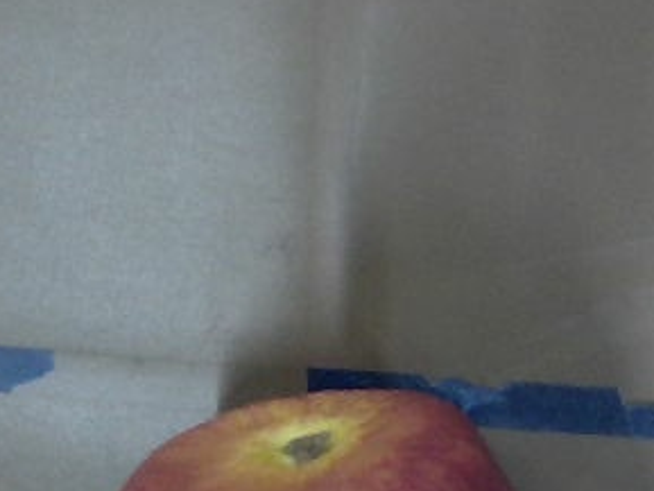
Query: depth of the spot at x=571, y=351
Result: About 19.6 cm
Query: Could you check if the spot at x=145, y=245 is closer to the camera than 9.2 cm?
Result: No
Query: Looking at this photo, what's the depth of the spot at x=299, y=424?
Result: About 17.4 cm
Query: How much distance separates the camera from the spot at x=308, y=270?
Result: About 19.8 cm
Query: What's the distance between the spot at x=290, y=331 and the spot at x=299, y=424?
Result: About 3.1 cm
Query: How far away from the viewer does the spot at x=290, y=331 sit?
Result: About 20.2 cm
Query: camera to the spot at x=202, y=385 distance pls
Result: About 20.8 cm
Query: Determine the distance from the spot at x=145, y=245 to the spot at x=308, y=270.
Result: About 3.2 cm
